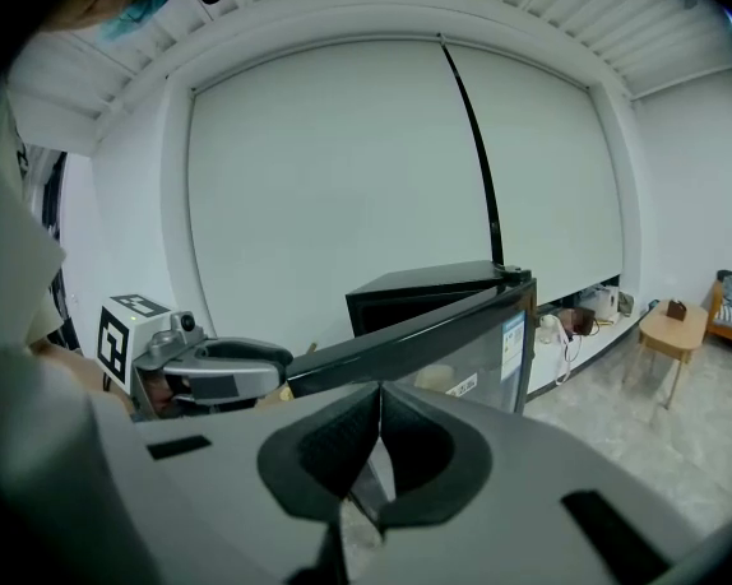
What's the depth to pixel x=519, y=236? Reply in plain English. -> The camera is 36.7 inches from pixel x=519, y=236.
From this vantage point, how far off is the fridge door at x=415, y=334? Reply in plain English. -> Maybe 6.7 inches.
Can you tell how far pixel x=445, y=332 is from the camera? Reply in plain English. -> I'd say 7.0 inches.
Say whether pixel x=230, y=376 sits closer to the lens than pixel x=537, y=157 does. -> yes
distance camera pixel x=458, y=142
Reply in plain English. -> Roughly 33.3 inches.
